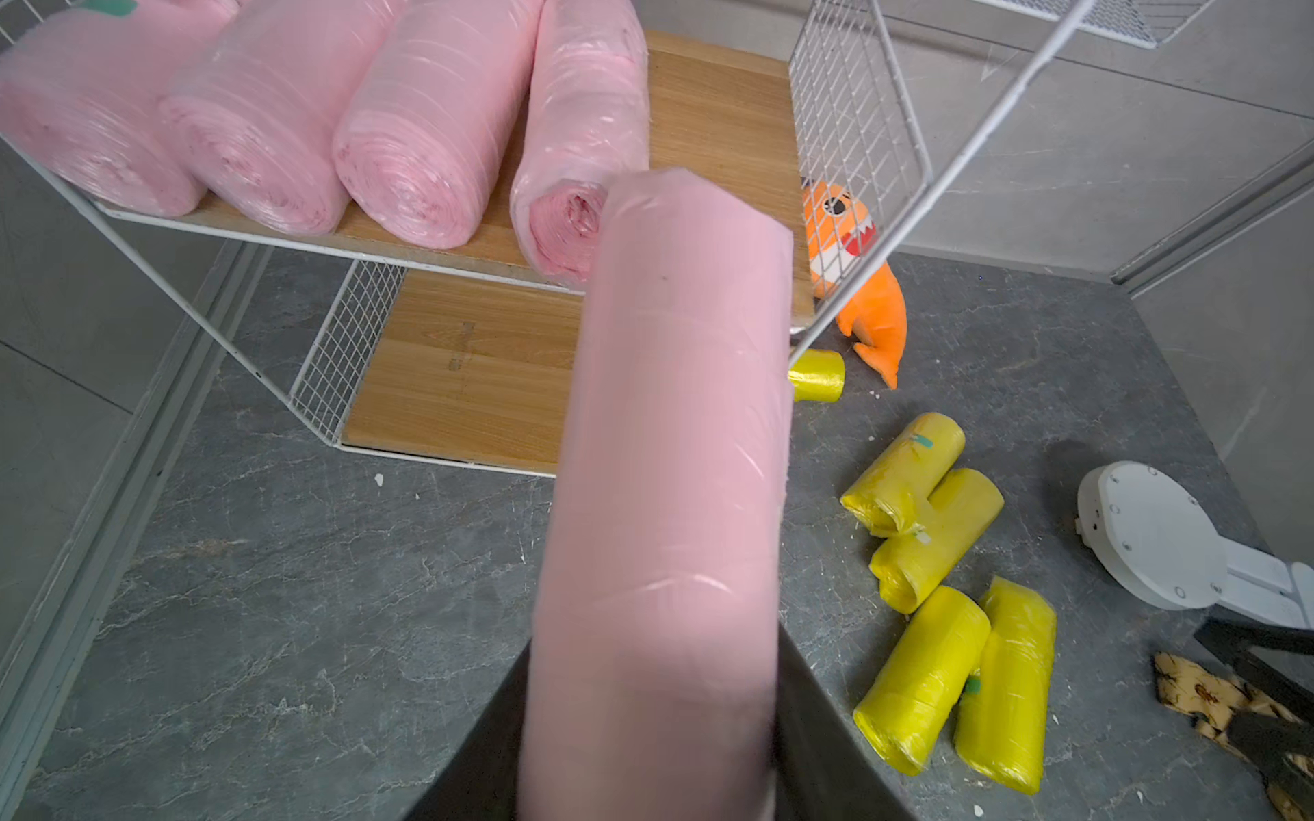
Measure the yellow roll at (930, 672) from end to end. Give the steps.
Physical span ≈ 13.6 cm
Endpoints: (879, 754), (974, 603)
Span in pixels = sqrt((974 - 879)^2 + (754 - 603)^2) = 178 px
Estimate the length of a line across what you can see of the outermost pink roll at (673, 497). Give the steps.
Physical span ≈ 4.0 cm
Endpoints: (554, 492), (782, 503)
Span in pixels = sqrt((782 - 554)^2 + (503 - 492)^2) = 228 px
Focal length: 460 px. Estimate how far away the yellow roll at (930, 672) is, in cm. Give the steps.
Distance = focal length * physical span / span in pixels = 460 * 13.6 / 178 = 35.1 cm
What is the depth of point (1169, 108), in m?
0.50
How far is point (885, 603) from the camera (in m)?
0.41
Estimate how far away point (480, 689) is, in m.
0.33
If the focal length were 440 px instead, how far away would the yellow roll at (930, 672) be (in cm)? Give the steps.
Distance = focal length * physical span / span in pixels = 440 * 13.6 / 178 = 33.6 cm
